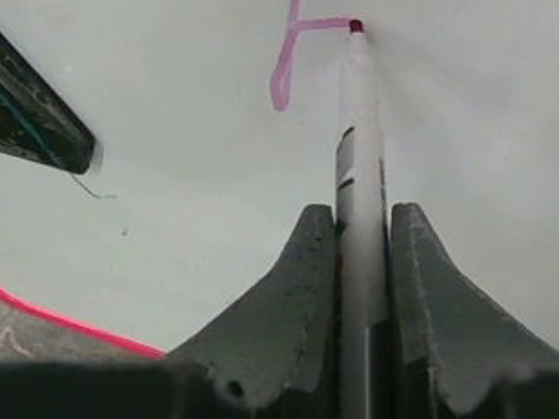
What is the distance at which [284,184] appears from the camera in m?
0.228

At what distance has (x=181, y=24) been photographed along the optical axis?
198 mm

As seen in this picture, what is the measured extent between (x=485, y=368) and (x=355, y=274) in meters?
0.050

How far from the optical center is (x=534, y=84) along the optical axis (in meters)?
0.178

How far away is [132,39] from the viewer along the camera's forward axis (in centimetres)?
20.7

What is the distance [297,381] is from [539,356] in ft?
0.083

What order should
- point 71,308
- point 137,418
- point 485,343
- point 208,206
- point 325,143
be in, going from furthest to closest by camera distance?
1. point 71,308
2. point 208,206
3. point 325,143
4. point 485,343
5. point 137,418

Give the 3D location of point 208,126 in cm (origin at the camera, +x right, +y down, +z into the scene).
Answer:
(-1.9, -2.3, 22.1)

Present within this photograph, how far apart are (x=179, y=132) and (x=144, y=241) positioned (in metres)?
0.054

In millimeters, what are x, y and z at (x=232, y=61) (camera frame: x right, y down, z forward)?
(-12, -38, 201)

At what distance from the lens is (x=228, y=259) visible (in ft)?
0.855

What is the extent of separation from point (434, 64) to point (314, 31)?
30 mm

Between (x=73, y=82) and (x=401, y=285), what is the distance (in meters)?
0.145

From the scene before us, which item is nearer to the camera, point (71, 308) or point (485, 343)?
point (485, 343)

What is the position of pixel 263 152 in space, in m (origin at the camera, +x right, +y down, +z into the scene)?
(-0.004, -0.016, 0.221)

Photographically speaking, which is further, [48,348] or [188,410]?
[48,348]

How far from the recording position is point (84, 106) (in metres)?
0.231

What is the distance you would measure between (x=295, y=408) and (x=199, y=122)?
0.521ft

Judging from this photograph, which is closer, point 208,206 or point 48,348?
point 208,206

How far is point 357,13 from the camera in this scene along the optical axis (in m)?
0.180

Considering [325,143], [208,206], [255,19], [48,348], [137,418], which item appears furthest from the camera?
[48,348]

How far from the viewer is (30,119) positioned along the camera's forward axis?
0.229 metres

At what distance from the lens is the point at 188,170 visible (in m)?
0.236
